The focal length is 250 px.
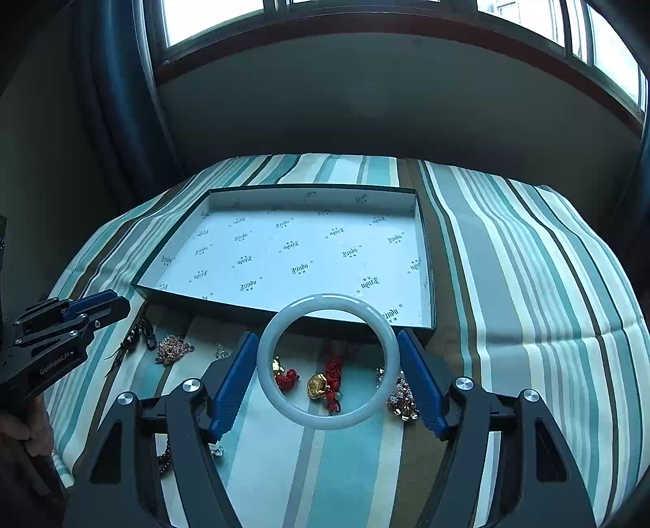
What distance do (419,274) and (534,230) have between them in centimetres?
24.6

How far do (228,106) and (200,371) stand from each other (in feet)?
2.77

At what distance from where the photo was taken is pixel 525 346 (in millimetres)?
178

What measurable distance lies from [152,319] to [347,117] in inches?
28.49

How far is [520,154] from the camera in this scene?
22.25 inches

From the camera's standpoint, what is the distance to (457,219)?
31.5 centimetres

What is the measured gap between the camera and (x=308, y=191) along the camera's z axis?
343 mm

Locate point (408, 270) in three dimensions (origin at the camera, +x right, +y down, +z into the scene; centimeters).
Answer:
(8.7, -0.2, 25.8)

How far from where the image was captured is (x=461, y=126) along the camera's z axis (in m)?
0.58

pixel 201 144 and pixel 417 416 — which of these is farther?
pixel 201 144

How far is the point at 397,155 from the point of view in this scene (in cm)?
71.2

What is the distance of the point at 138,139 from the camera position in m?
0.58

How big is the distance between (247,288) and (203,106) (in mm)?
824

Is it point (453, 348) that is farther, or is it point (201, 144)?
point (201, 144)

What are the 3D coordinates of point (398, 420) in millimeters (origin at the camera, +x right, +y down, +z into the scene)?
(54, 113, 159)

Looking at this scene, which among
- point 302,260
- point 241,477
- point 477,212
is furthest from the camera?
point 477,212

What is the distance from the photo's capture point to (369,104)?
1.990ft
